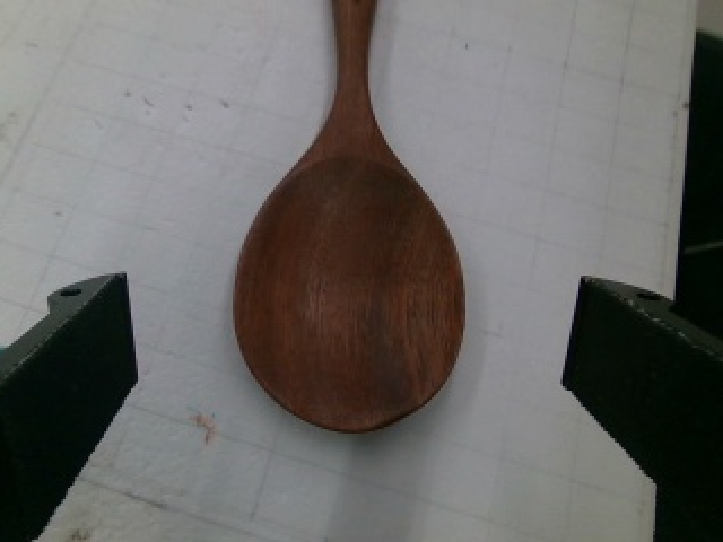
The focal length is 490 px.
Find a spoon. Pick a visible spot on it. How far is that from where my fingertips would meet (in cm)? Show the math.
Where the fingertips would meet: pixel (342, 303), depth ≈ 11.4 cm
Spoon: pixel (349, 272), depth ≈ 16.1 cm
Forward = object depth − fingertip depth = 16.1 − 11.4 = 4.7 cm
Right of the fingertips ≈ 0.6 cm
Down from the fingertips ≈ -0.7 cm
Straight-line distance = √(forward² + right² + down²) = √(4.7² + 0.6² + (-0.7)²) = 4.8 cm
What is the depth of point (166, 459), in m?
0.155
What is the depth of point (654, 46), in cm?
20.7
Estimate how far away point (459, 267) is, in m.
0.161
